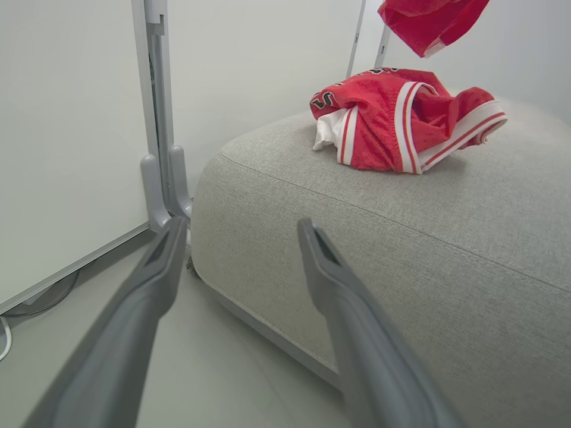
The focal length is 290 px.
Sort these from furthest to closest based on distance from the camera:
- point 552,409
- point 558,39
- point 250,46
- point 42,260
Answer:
point 558,39
point 250,46
point 42,260
point 552,409

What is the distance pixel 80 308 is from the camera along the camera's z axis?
0.533 m

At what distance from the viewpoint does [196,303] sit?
1.932 ft

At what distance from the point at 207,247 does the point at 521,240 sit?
1.215 ft

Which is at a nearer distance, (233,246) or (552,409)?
(552,409)

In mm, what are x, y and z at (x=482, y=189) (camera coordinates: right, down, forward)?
(204, -26, 323)

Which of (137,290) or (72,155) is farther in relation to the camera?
(72,155)

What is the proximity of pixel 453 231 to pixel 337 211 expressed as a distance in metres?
0.107

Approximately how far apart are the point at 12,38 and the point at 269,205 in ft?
1.331

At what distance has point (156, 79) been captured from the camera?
54.9cm

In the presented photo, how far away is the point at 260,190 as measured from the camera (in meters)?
0.364

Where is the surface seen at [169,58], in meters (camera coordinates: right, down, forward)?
(-0.232, -0.314, 0.550)

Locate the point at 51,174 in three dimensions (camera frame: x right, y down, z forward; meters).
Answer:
(-0.384, -0.065, 0.432)

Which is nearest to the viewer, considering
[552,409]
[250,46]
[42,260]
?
[552,409]

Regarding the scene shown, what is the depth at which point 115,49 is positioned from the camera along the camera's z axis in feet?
1.479

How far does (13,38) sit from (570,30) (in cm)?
138.6

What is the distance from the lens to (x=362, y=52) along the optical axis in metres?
1.240

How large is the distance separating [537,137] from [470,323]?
389 mm

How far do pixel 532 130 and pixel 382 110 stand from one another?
0.368 metres

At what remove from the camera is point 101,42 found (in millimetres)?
427

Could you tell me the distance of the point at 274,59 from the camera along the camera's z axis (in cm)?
86.3

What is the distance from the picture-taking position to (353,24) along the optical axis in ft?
4.058
